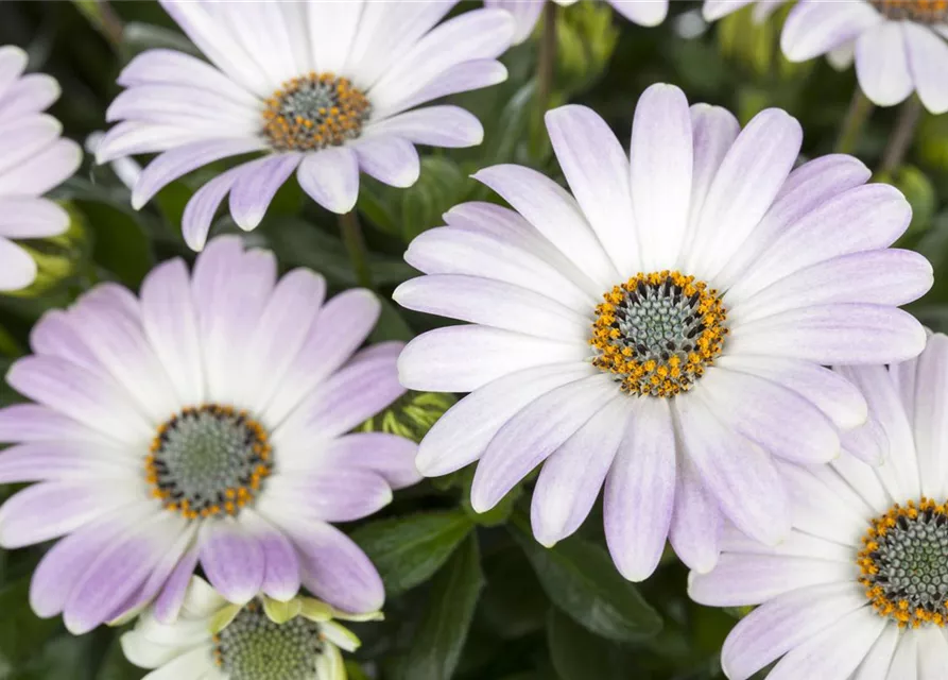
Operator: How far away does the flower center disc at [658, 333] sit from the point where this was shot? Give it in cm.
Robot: 20.2 cm
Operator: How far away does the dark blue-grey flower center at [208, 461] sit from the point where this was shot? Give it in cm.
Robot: 21.8 cm
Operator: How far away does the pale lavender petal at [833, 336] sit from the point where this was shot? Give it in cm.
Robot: 18.4 cm
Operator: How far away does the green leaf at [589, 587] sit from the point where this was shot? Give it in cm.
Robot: 20.7 cm
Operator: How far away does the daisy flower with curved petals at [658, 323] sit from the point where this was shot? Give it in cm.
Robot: 20.3 cm
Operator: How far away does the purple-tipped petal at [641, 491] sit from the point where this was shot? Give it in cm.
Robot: 18.2 cm
